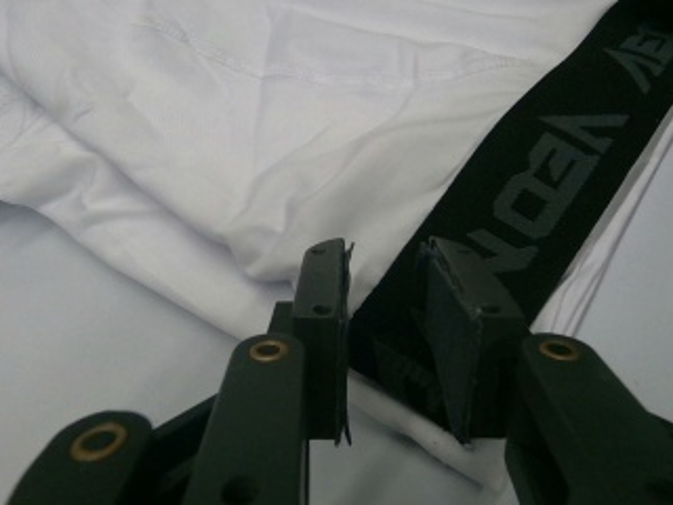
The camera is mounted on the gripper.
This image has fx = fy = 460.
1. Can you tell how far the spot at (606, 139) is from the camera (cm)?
approx. 12.9 cm
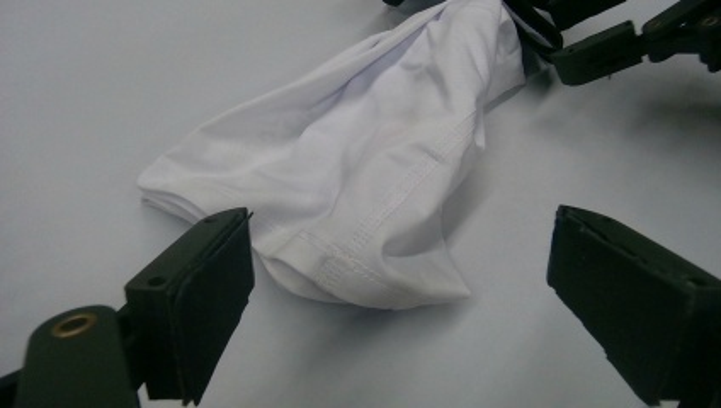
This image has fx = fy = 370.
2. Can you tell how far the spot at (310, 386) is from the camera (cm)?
approx. 14.1 cm
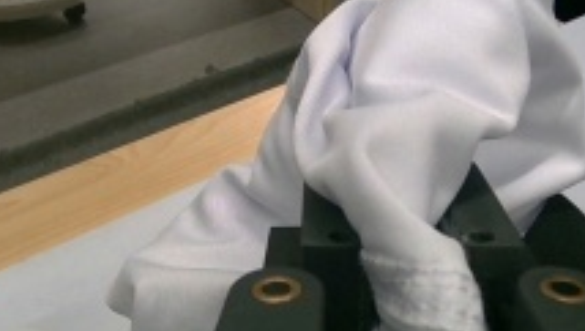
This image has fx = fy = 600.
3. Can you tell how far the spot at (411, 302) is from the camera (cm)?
approx. 7.6 cm
